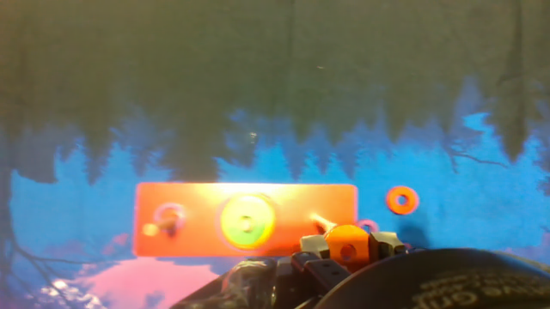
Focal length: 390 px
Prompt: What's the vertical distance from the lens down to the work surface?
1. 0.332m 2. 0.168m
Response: 1.

